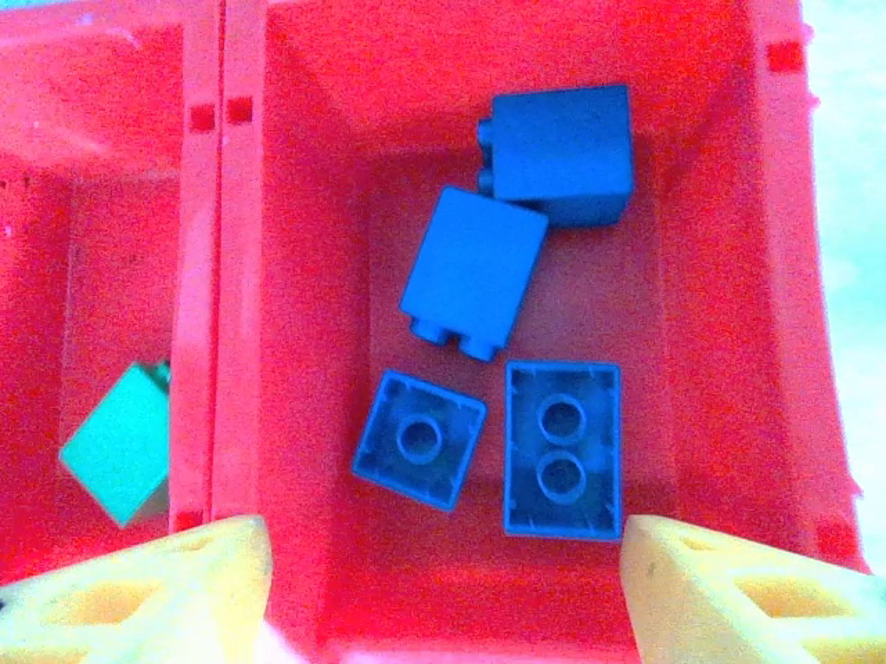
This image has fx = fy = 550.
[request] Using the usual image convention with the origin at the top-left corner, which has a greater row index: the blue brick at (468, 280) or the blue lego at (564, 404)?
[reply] the blue lego
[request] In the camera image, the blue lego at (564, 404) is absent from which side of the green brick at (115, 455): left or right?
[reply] left
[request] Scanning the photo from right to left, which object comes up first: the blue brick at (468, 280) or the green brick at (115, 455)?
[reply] the blue brick
